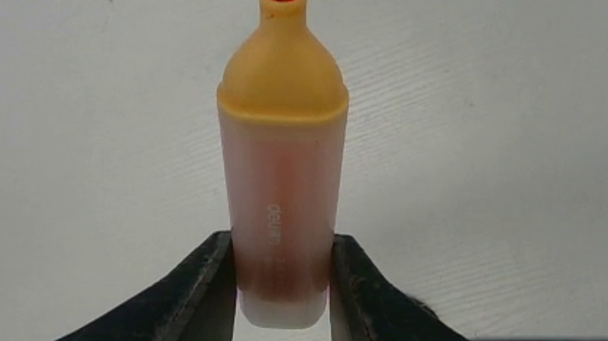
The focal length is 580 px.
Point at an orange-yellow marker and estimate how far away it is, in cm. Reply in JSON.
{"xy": [280, 92], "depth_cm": 9.7}
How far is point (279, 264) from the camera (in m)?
0.130
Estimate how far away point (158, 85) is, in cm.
39.9
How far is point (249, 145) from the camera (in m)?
0.105
